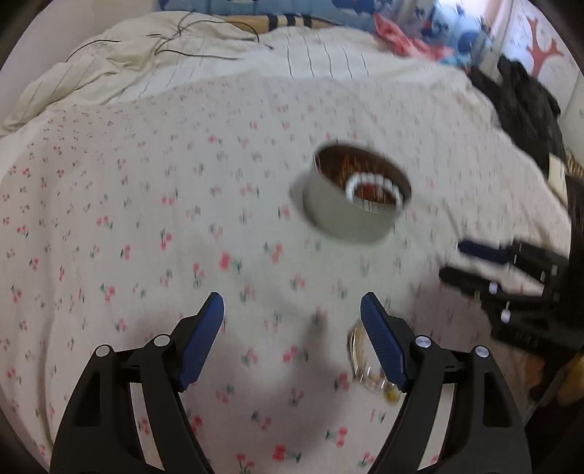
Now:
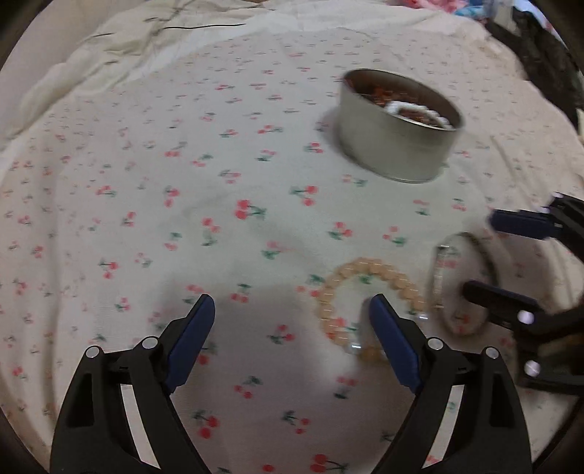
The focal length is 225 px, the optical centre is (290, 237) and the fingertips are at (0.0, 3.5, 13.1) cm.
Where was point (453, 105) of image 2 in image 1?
[407, 179]
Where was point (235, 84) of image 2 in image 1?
[224, 135]
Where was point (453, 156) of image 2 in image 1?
[402, 220]
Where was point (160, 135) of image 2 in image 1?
[154, 178]
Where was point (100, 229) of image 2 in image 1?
[97, 257]
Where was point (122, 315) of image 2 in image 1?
[118, 334]
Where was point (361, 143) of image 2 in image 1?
[322, 214]
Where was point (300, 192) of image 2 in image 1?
[270, 252]
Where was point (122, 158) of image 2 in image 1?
[119, 191]
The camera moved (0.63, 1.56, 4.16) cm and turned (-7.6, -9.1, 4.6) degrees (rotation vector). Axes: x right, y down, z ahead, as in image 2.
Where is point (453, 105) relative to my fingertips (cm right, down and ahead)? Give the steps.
In image 1: (407, 179)
Lens distortion: too large to triangulate
Depth ≈ 12.2 cm
Right of the camera ≈ 13.2 cm
Down from the camera ≈ -10.6 cm
From the fingertips = (right, down, depth) - fingertips = (13.2, -10.6, 12.2) - (0.0, 3.5, 13.1) = (13.2, -14.1, -0.9) cm
Would closing now pinch that exact spot? no
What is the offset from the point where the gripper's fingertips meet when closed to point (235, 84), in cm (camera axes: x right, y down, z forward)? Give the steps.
In image 1: (224, 135)
Lens distortion: too large to triangulate
Depth ≈ 19.9 cm
Right of the camera ≈ -6.0 cm
Down from the camera ≈ -16.8 cm
From the fingertips = (right, down, depth) - fingertips = (-6.0, -16.8, 19.9) - (0.0, 3.5, 13.1) = (-6.0, -20.3, 6.8) cm
Would closing now pinch that exact spot? no
